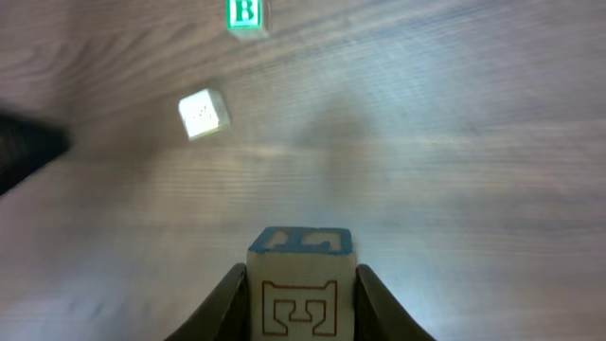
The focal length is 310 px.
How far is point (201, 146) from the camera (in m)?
0.301
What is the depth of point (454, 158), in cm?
26.0
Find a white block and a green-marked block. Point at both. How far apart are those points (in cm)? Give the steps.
White block: pixel (299, 257), depth ≈ 8.3 cm
Green-marked block: pixel (247, 17), depth ≈ 24.5 cm
Offset across the image ≈ 15.1 cm
Depth offset = 24.5 − 8.3 = 16.2 cm
Straight-line distance = √(offset across the image² + depth offset²) = √(15.1² + 16.2²) = 22.1 cm
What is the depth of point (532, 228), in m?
0.257
